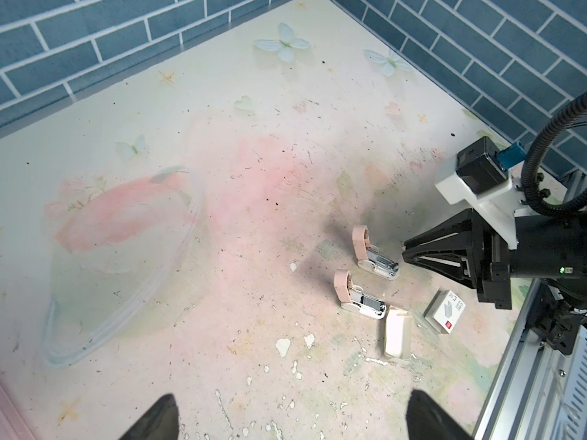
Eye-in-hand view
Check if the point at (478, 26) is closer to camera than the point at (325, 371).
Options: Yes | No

No

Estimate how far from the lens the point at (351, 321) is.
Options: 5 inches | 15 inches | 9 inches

15 inches

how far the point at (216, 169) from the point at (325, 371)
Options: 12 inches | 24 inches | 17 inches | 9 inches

12 inches

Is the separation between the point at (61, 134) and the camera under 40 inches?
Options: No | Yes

Yes

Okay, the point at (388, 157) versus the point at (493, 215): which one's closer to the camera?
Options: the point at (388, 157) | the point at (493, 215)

the point at (493, 215)

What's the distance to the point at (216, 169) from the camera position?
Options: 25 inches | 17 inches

17 inches

